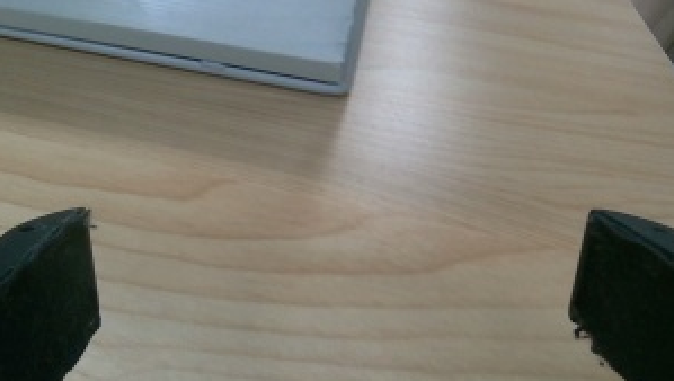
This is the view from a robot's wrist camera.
1. Which of these two is further from the camera: the surface at (125, 370), the surface at (95, 23)?
the surface at (95, 23)
2. Okay, the surface at (427, 73) versus the surface at (228, 172): which one's closer to the camera?
the surface at (228, 172)
3. How far into the scene is the surface at (530, 215), counting from the camera?
6.9 inches
4. What's the camera depth reading for the surface at (388, 215)?
6.5 inches
5. From where this photo was taken, how far away is the surface at (219, 373)?
4.7 inches
6. Judging from the image, how far is the surface at (427, 73) from the surface at (388, 215)?
3.7 inches
7. What is the Euclidean distance between the surface at (228, 172) and the surface at (125, 370)?
2.9 inches
